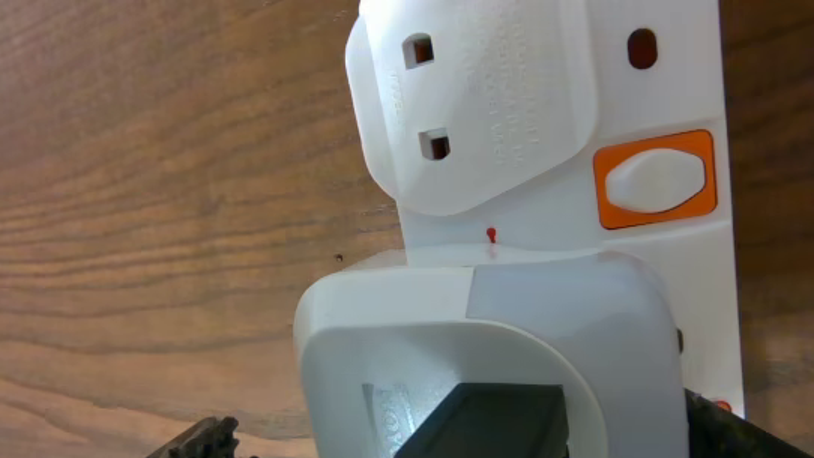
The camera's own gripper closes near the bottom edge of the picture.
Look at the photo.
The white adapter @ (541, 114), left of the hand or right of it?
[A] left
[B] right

B

